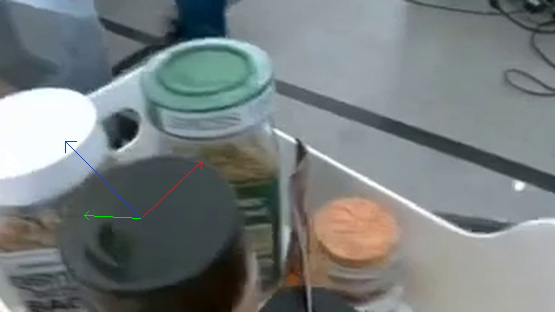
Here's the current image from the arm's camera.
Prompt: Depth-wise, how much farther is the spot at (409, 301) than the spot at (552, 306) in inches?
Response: 2.4

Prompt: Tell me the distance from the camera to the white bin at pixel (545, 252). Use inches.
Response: 6.6

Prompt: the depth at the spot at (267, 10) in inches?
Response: 95.1

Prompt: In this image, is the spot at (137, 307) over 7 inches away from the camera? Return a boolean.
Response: False

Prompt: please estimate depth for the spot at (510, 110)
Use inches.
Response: 71.0

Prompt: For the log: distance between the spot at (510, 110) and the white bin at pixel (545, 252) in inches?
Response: 69.8

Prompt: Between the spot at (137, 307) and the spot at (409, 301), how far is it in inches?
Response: 5.6

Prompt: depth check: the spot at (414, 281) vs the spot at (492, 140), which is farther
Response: spot at (492, 140)

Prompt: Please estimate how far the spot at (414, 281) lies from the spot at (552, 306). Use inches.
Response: 2.4

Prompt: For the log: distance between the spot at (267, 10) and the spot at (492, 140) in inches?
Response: 45.7

